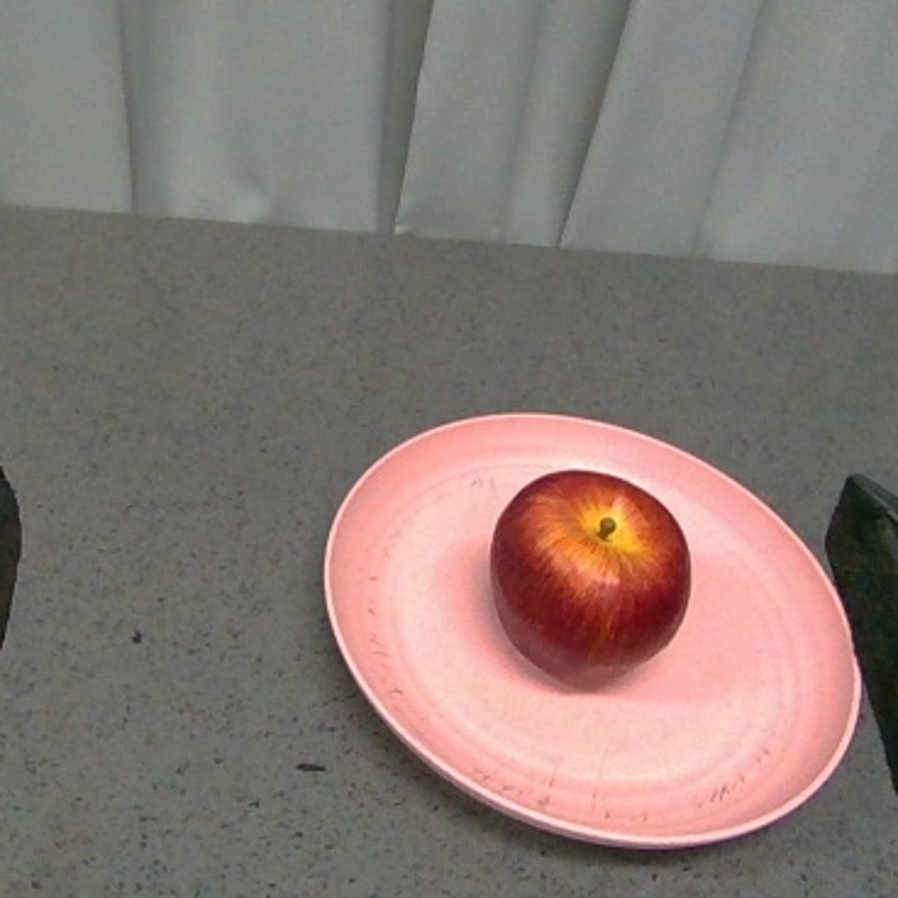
Q1. The plate at (704,745) on the left side of the tool?
A1. No.

Q2. how far left right up down to get on the apple at (589,557)
[inches]
A2. right: 3.6 and down: 7.7

Q3. What's the approach distance from the fingertips to the plate at (704,745), in inches? Number only.
A3. 6.7

Q4. Moving forward 10in along where it's aimed, does the hand stay short of the apple at (589,557)?
A4. No.

Q5. How far vertically does the plate at (704,745) sit from the gripper's forward line, in the gripper's own frame, in inches?
A5. down: 10.6

